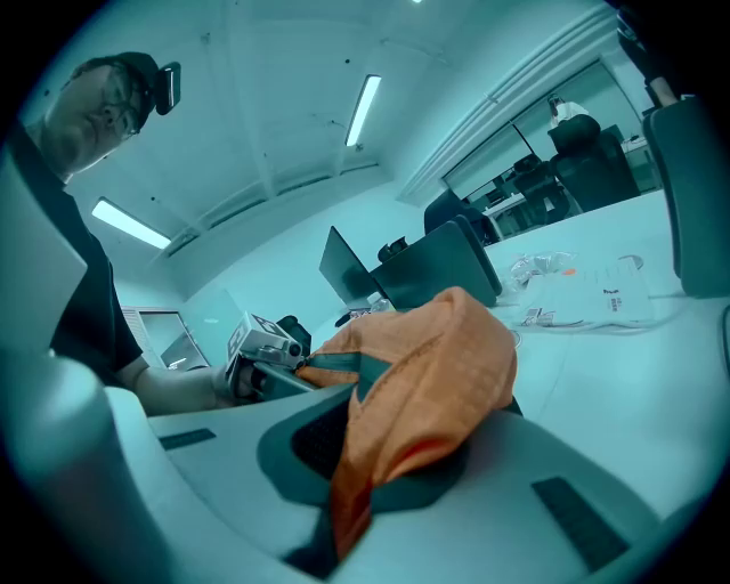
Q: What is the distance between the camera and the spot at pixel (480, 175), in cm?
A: 243.2
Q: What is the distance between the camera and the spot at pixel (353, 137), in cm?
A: 201.4
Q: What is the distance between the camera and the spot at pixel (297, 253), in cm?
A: 276.8
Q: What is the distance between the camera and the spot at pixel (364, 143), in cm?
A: 277.3
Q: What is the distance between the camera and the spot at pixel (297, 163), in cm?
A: 252.5
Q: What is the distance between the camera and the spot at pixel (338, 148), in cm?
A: 256.4
